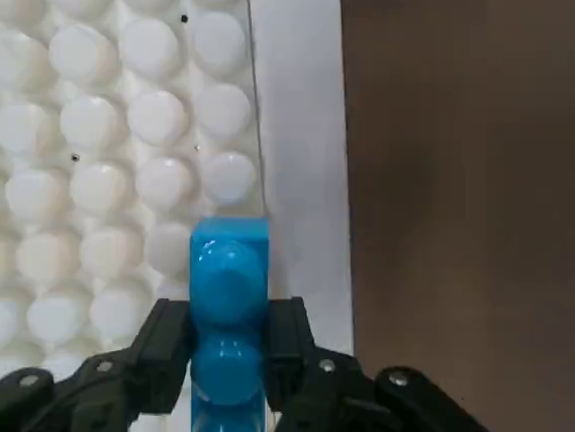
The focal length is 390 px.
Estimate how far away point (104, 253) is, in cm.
19.0
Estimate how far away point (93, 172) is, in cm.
18.4
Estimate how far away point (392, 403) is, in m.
0.084
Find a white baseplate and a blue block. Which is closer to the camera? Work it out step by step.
White baseplate: pixel (61, 140), depth ≈ 19.0 cm
Blue block: pixel (228, 285), depth ≈ 12.6 cm
Compare the depths: 12.6 < 19.0
Answer: blue block
